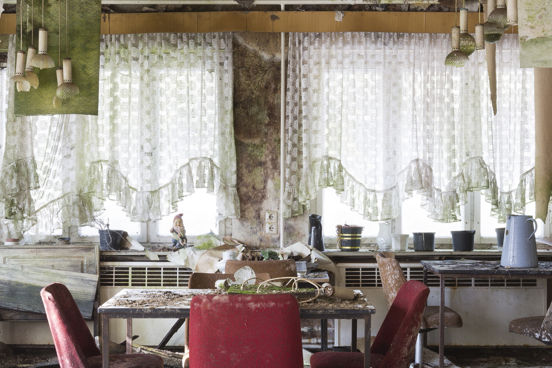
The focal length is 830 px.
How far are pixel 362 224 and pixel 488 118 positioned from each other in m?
1.39

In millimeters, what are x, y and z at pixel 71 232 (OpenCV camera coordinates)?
(-1752, 420, 7128)

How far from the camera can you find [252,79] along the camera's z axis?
7.18 metres

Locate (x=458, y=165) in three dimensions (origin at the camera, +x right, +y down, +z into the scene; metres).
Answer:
(1.54, -0.16, 7.08)

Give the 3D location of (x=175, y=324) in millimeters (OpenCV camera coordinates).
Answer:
(-789, 1103, 6521)

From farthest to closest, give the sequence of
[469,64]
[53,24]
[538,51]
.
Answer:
[469,64]
[53,24]
[538,51]

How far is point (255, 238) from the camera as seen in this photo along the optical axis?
717cm

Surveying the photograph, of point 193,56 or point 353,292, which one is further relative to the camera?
point 193,56

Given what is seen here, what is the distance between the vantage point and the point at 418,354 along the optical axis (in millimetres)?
6449

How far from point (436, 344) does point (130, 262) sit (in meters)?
2.62

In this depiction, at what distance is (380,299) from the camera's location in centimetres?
700

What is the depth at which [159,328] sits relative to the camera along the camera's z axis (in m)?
6.86

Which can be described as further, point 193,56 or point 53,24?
point 193,56

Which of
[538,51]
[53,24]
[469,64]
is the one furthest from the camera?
[469,64]

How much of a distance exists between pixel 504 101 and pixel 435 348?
7.05ft

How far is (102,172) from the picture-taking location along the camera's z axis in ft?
22.9

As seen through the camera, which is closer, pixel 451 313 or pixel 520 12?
pixel 520 12

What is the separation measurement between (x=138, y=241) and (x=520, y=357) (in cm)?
338

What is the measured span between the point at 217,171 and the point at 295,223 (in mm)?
811

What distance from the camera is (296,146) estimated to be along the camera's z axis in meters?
7.14

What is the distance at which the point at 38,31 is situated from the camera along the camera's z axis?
561 cm

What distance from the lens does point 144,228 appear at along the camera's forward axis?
284 inches

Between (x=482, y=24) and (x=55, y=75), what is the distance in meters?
2.90
